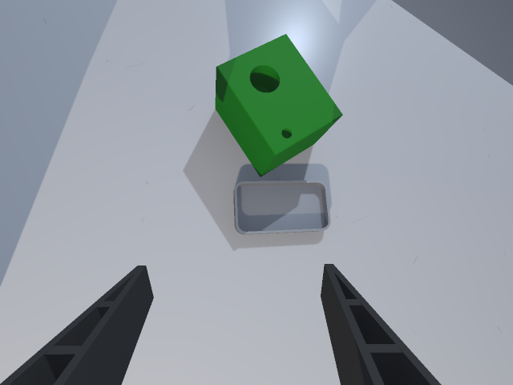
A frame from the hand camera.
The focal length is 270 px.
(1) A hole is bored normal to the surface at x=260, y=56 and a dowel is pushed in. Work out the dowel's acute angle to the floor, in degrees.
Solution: 90
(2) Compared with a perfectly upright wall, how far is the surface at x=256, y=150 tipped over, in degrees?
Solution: 0
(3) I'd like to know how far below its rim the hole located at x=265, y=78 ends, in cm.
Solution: 2.5
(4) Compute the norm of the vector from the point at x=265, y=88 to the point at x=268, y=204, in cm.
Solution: 9.1
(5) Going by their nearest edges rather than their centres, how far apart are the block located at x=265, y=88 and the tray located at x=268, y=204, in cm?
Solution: 0.6
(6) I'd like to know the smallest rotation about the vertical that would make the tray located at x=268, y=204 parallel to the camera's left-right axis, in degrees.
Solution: 3
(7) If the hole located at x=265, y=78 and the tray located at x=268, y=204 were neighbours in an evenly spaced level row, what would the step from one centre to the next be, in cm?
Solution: 8.2
